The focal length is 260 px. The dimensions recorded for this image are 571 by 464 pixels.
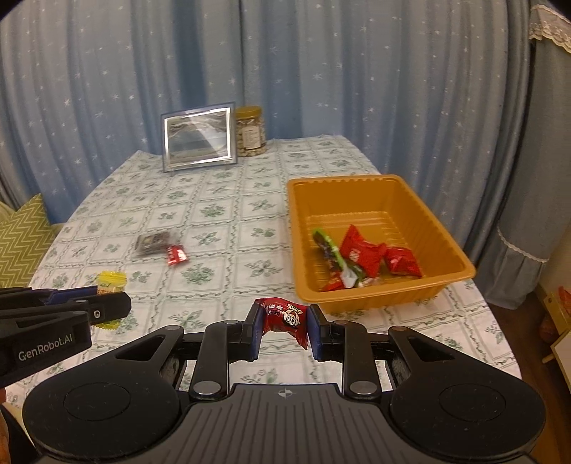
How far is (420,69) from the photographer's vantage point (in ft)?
2.29

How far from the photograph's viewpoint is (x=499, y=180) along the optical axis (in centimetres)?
95.2

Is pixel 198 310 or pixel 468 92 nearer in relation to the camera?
pixel 198 310

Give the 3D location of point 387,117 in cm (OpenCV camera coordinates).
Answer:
(40.1, -50.7, 90.1)

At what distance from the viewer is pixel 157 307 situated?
1.096 ft

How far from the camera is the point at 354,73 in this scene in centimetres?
79.5

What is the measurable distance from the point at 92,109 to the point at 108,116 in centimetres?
8.3

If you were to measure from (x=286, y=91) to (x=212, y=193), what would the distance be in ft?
1.75

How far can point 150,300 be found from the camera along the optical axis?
34.3 centimetres

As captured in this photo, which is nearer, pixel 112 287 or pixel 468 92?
pixel 112 287

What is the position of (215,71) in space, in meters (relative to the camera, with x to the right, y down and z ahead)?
(-0.219, -0.558, 0.694)

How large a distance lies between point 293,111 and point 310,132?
0.10 metres

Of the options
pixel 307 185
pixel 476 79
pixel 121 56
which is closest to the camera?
pixel 307 185

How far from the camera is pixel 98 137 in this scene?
0.79 meters

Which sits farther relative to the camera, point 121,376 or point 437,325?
point 437,325

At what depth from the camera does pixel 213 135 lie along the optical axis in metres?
0.65

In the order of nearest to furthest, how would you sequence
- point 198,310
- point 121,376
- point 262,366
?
1. point 121,376
2. point 262,366
3. point 198,310

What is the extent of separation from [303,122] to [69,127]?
929 millimetres

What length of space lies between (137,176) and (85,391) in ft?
2.67

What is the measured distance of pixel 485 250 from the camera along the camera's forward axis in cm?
113.5

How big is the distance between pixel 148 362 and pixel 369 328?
0.897 feet

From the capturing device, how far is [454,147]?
1.00 m

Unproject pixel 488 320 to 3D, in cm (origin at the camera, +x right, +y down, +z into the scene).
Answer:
(26.9, 9.6, 26.9)
